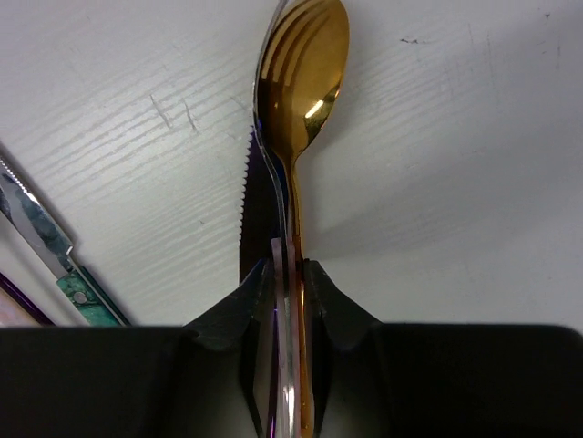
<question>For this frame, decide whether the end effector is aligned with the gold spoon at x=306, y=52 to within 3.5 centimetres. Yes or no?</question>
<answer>no</answer>
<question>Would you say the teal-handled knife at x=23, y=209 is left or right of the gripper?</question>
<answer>left</answer>
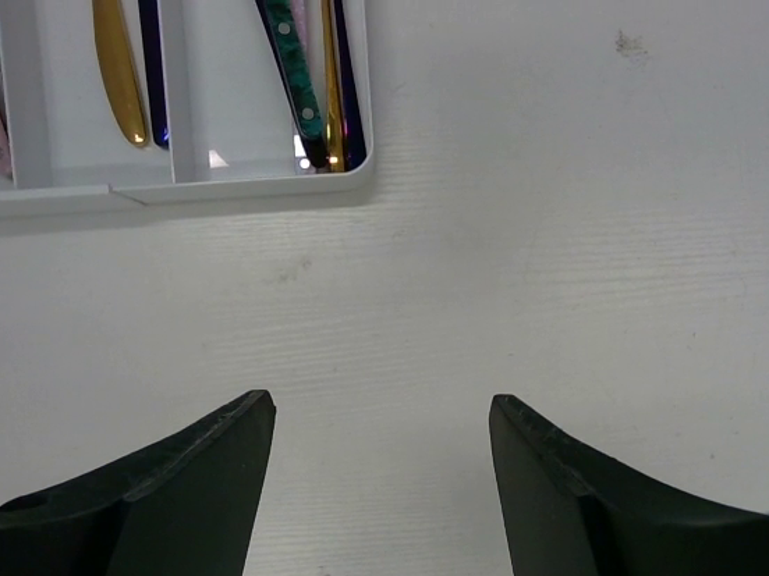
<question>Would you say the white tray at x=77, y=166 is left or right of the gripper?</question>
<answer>left</answer>
